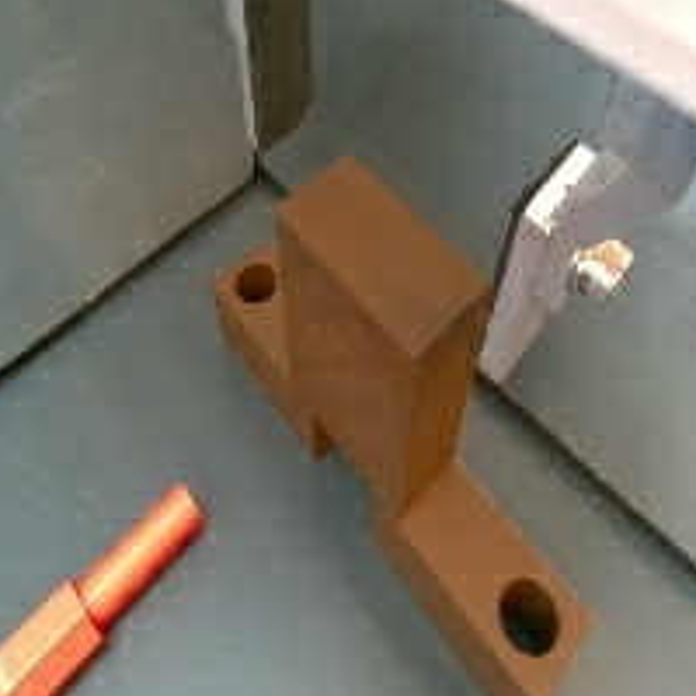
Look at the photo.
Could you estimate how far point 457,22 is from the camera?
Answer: ~10.2 inches.
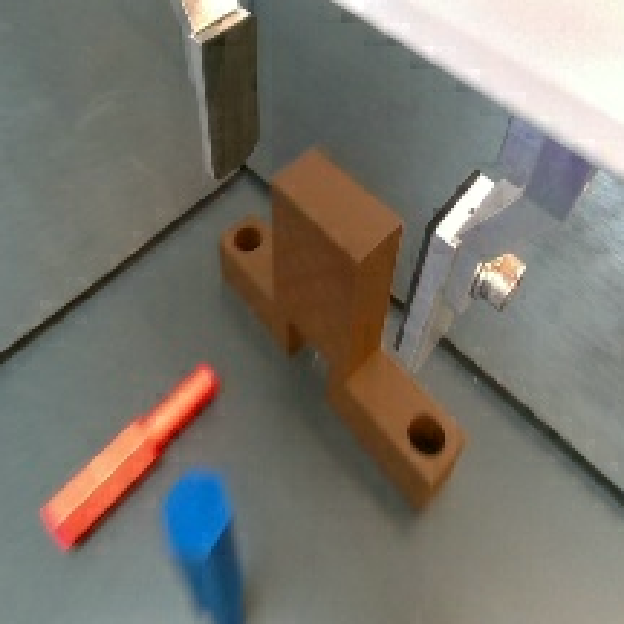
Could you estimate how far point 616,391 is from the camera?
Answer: ~10.0 inches.
